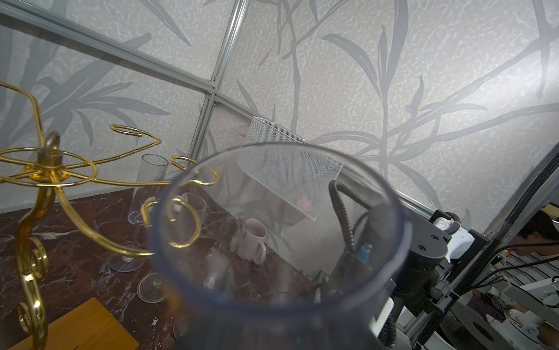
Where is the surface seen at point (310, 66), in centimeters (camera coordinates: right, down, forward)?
(11.0, -35.1, 68.0)

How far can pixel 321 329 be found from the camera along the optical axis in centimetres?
8.1

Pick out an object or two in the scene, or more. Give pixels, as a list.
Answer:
- clear wine glass (281, 242)

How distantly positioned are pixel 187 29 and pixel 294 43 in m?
0.352

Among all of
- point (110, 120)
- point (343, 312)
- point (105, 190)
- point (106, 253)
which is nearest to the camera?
point (343, 312)

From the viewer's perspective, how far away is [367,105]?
2.071 feet

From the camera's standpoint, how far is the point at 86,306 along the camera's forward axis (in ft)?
1.092

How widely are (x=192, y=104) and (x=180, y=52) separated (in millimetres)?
180

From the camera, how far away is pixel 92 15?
427 millimetres

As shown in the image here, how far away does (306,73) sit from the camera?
68.8 cm

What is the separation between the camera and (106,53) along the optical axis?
478mm

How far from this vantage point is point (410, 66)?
1.901 ft

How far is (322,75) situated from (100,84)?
637 mm

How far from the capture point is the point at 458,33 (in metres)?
0.531

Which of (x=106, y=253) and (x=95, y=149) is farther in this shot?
(x=95, y=149)

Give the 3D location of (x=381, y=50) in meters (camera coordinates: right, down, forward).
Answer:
(0.317, -0.355, 0.599)

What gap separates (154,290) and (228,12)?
0.841 m
